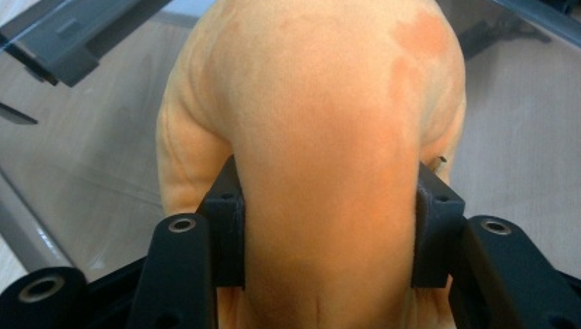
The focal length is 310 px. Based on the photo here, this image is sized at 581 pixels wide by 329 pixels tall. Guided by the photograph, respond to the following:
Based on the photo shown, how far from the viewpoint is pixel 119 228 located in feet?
0.710

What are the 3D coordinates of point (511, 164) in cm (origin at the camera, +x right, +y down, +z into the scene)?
(15.7, 0.0, 21.6)

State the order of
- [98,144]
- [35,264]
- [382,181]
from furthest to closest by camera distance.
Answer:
[98,144] > [35,264] > [382,181]

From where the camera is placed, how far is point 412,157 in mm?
78

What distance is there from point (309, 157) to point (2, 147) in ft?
0.948

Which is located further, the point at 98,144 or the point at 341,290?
the point at 98,144

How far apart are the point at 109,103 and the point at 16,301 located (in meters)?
0.236

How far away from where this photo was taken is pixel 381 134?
73 mm

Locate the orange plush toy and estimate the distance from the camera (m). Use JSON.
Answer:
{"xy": [317, 122], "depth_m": 0.073}

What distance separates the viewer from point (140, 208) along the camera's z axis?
0.220m

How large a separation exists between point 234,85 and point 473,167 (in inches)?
7.84

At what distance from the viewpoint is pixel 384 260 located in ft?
0.249

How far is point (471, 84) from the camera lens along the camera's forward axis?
0.237 metres

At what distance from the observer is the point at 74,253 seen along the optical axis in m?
0.213

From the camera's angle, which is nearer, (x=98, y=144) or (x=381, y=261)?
(x=381, y=261)

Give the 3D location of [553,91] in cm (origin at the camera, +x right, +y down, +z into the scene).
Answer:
(20.1, -5.6, 23.1)

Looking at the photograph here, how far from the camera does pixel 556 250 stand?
19.6 centimetres

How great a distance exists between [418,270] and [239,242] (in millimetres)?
47
